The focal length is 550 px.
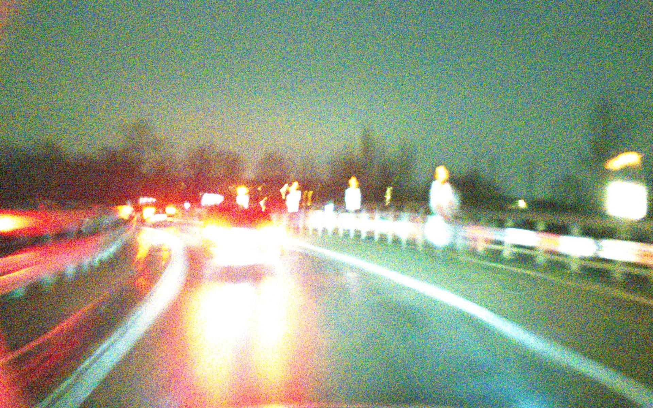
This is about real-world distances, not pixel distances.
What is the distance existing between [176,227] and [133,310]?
23.3 meters

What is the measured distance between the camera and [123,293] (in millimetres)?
9671

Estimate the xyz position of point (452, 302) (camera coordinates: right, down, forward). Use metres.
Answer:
(1.94, 1.56, 8.82)

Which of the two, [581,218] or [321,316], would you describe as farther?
[581,218]

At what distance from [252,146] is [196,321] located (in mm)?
32544

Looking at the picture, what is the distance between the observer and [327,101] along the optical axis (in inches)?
989

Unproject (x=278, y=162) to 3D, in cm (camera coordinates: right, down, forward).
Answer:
(-318, -220, 3260)

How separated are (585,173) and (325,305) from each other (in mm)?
5452

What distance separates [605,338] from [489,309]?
1.94 meters

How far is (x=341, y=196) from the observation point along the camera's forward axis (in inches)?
1002

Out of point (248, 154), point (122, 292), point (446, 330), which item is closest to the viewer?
point (446, 330)

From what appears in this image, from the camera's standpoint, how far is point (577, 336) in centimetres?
678

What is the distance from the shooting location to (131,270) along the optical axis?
12862 millimetres

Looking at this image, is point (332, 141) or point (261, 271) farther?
point (332, 141)

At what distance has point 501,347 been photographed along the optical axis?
6.23 m

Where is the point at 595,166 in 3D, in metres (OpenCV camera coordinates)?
(4.86, -0.60, 10.13)

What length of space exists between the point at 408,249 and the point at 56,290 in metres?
11.8

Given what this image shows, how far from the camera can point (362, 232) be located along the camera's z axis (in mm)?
25359

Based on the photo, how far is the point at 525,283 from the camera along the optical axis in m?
10.9

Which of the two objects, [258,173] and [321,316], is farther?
[258,173]

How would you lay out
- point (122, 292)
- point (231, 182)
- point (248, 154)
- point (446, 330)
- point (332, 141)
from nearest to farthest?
point (446, 330) → point (122, 292) → point (332, 141) → point (248, 154) → point (231, 182)

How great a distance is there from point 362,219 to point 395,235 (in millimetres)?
5282

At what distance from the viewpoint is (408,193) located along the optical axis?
1808cm
